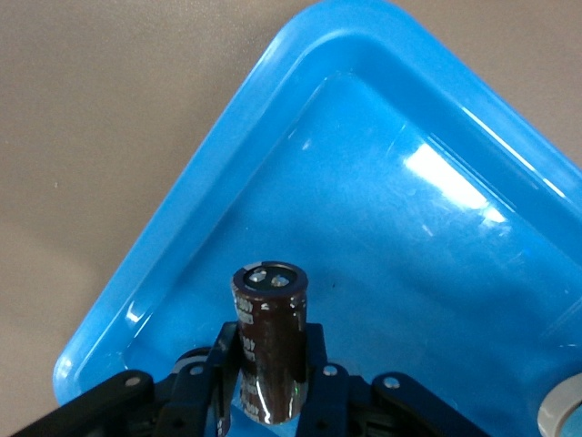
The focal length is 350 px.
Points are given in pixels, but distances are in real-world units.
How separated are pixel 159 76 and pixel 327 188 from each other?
98mm

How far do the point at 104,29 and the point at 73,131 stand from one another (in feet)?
0.173

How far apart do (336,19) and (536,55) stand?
9.6 centimetres

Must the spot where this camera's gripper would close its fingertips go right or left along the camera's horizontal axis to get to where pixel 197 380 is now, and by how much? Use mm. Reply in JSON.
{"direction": "left", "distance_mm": 20}

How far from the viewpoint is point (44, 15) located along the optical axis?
0.166 m

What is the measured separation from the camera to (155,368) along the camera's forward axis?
21.3cm

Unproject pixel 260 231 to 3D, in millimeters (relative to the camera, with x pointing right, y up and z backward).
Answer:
(-17, -5, -184)

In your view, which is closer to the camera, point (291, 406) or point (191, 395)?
point (191, 395)

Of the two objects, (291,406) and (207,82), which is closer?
(291,406)

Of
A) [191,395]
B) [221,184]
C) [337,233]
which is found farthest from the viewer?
[337,233]

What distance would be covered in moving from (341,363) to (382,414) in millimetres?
97

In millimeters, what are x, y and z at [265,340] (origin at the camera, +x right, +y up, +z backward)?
(-11, -43, -130)

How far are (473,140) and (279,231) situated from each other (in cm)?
9.9

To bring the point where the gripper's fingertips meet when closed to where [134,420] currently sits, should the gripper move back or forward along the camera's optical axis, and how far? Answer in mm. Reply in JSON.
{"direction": "back", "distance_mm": 60}

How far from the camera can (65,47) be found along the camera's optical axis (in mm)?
170

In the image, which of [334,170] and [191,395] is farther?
[334,170]

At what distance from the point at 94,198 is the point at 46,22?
86mm

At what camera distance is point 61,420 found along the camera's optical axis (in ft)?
0.302

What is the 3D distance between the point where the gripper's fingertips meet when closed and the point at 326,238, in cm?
6.3

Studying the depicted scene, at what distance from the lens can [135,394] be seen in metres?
0.104

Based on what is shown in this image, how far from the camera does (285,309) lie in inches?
4.99

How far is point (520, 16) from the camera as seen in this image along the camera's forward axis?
152 millimetres

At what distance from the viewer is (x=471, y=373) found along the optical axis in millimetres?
200

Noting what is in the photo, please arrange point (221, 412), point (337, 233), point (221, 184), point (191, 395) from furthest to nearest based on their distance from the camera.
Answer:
point (337, 233)
point (221, 184)
point (221, 412)
point (191, 395)

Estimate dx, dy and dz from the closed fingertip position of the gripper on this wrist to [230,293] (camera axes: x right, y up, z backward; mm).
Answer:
(-25, 23, -31)

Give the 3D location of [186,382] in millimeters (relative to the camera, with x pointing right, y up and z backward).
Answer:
(-34, -51, -111)

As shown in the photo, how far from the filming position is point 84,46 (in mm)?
169
